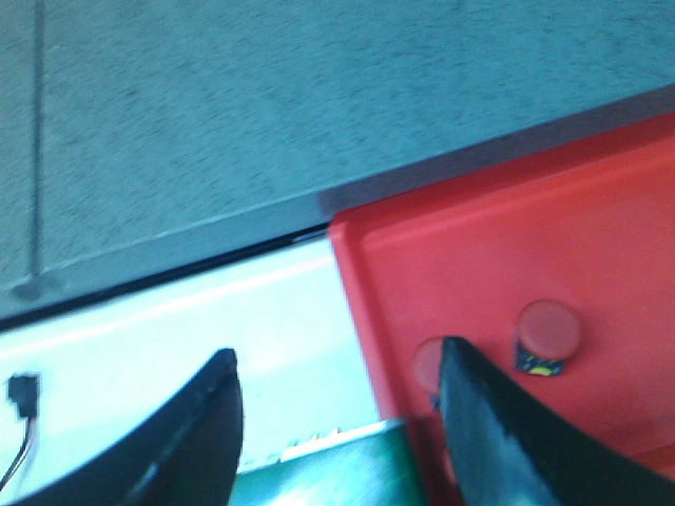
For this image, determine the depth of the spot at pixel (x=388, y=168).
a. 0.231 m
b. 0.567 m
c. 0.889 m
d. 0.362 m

d

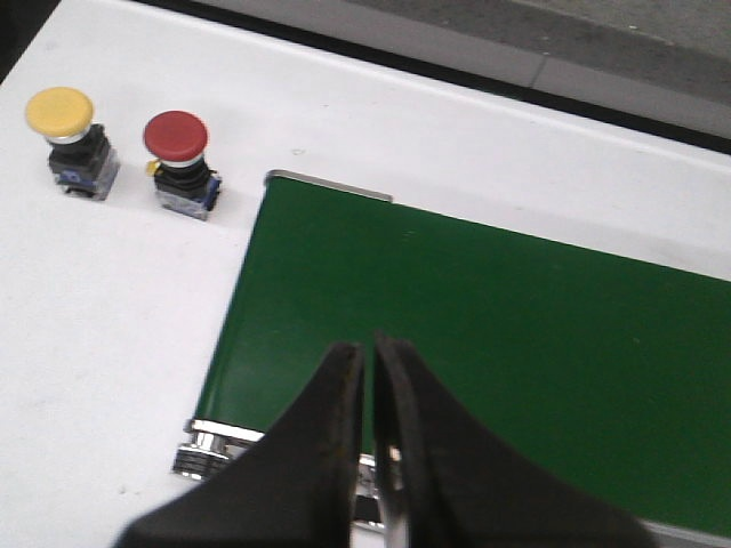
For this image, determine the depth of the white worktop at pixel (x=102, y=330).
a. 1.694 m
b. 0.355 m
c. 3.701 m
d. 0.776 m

b

